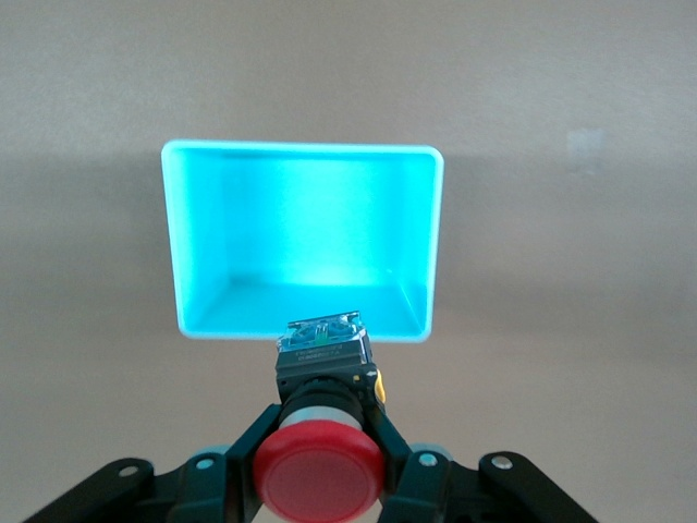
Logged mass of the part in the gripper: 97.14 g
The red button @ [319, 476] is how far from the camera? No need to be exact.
12 cm from the camera.

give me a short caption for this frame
Gripper holding a red push button near a cyan bin

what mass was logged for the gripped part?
The logged mass is 97.14 g.

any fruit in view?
No, none visible

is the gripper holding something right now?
Yes, there's an object held between its fingers.

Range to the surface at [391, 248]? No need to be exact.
30 cm or so.

